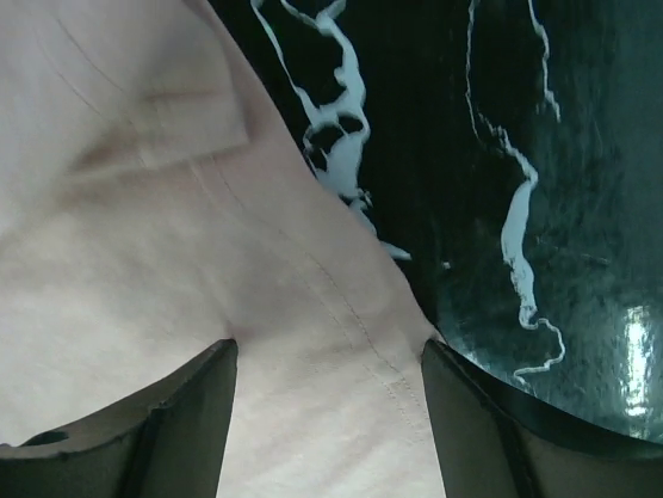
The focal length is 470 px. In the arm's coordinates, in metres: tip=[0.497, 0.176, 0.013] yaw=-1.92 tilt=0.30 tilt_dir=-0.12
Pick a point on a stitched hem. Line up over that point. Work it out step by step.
Stitched hem: pixel (365, 334)
Spot straight below the gripper: (329, 346)
Offset right in the image ~ 0.012 m
Offset up in the image ~ 0.005 m
Image right, in the arm's axes = (cos(yaw), sin(yaw)) = (cos(-1.92), sin(-1.92)) = (-0.342, -0.940)
Image up, in the arm's axes = (-sin(yaw), cos(yaw)) = (0.940, -0.342)
Move = offset right * image right + offset up * image up = 0.012 * (-0.342, -0.940) + 0.005 * (0.940, -0.342) = (0.001, -0.013) m
Target = tip + move = (0.497, 0.176) + (0.001, -0.013) = (0.498, 0.163) m
Distance to move = sqrt(0.001**2 + (-0.013)**2) = 0.013 m
Lined up to begin with (within 0.02 m)? 0.013 < 0.02, so yes
